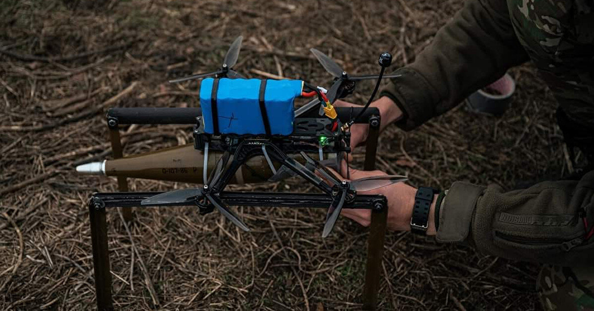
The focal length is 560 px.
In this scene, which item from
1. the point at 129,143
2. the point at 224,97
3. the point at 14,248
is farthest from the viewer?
the point at 129,143

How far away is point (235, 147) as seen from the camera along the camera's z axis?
7.77ft

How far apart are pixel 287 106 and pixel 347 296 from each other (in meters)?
1.24

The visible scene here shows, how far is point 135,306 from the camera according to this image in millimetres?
2818

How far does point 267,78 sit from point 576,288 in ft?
8.17

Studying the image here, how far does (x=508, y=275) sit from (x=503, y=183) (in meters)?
0.73

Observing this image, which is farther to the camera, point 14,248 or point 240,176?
point 14,248

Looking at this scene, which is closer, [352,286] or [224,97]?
[224,97]

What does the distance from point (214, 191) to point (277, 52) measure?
2.27m

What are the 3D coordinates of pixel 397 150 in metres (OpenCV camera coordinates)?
(0.68, -0.04, 3.76)

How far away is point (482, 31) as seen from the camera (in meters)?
3.10

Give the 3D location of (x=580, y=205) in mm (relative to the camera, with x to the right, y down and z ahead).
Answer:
(1279, 226, 2510)

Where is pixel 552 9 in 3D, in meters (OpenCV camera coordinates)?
(1.17, -0.67, 2.54)

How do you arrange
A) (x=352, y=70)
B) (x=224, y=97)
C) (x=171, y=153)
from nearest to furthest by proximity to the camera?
1. (x=224, y=97)
2. (x=171, y=153)
3. (x=352, y=70)

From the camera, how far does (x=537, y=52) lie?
2793mm

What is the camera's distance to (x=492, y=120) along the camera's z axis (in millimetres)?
4016

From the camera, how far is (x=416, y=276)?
3.05 metres

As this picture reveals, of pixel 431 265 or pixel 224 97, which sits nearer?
pixel 224 97

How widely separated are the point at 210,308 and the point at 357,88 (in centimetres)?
200

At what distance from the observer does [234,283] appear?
2.96 m

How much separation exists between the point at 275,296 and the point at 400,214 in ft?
2.71

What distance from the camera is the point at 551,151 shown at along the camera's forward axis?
12.5 ft

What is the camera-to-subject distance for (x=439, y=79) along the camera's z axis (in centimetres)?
312
